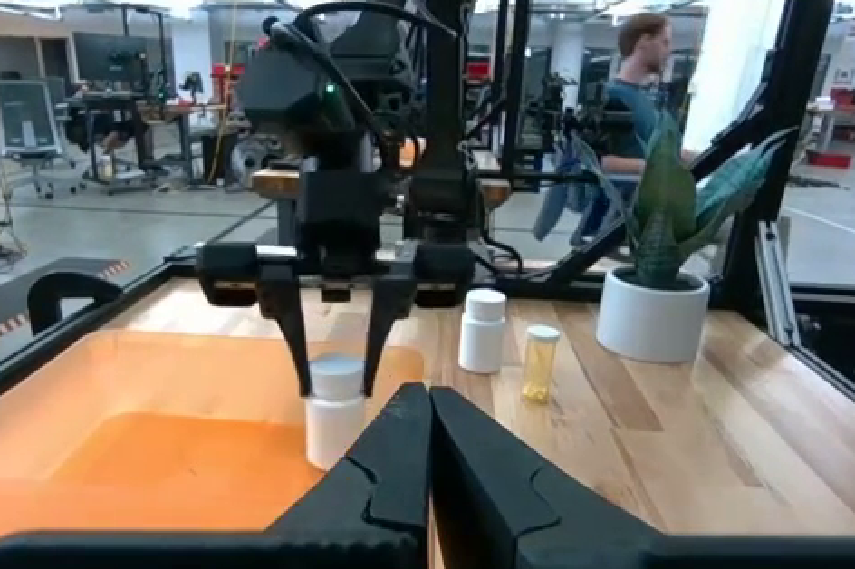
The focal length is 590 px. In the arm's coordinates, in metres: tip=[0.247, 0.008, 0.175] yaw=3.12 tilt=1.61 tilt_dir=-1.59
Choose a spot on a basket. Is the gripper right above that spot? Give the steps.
Basket: at (104, 444)
Spot straight below the gripper: below the picture
Gap right in the picture ≈ -0.210 m
Gap up in the picture ≈ 0.278 m
Picture right, in the arm's axes = (cos(yaw), sin(yaw)) = (cos(3.12), sin(3.12)) = (-1.000, 0.022)
Picture up, in the arm's axes = (-sin(yaw), cos(yaw)) = (-0.022, -1.000)
Move = gap right * picture right + gap up * picture up = -0.210 * (-1.000, 0.022) + 0.278 * (-0.022, -1.000) = (0.204, -0.283) m
New position = tip + move = (0.247, 0.008) + (0.204, -0.283) = (0.451, -0.275) m
Distance to move = sqrt(0.204^2 + (-0.283)^2) = 0.349 m
Lined up (within 0.02 m)? 0.349 >= 0.02, so no
